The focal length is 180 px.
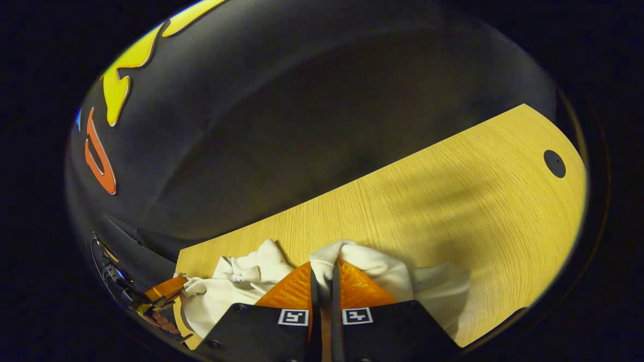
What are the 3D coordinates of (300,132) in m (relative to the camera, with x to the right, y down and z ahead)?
(-0.026, -0.065, 0.203)

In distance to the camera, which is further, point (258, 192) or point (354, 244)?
point (258, 192)

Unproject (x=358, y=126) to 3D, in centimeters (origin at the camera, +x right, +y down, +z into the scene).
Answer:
(4.4, -7.5, 20.3)

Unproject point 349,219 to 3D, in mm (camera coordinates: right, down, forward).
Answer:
(35, 55, 215)

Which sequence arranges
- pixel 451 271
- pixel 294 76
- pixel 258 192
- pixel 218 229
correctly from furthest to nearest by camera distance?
pixel 218 229, pixel 258 192, pixel 294 76, pixel 451 271

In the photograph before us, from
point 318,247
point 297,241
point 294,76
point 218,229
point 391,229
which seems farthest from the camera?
point 218,229

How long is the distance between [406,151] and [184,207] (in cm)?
43.4

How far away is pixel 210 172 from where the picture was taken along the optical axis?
0.232m

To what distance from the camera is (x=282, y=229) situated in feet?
0.861

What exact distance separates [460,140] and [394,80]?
14.7 centimetres

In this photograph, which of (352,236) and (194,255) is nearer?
(352,236)

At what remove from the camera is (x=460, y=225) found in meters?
0.133

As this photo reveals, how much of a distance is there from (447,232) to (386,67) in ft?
0.684

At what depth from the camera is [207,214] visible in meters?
0.306

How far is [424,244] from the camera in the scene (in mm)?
144

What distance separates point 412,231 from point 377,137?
13.8 cm

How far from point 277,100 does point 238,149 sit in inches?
3.49

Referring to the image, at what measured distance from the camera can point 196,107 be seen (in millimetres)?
156

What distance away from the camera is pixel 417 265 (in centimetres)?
13.3

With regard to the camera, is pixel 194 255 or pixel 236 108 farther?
pixel 194 255

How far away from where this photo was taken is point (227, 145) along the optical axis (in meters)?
0.203

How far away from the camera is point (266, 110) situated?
177 mm

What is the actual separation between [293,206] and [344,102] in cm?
20.9
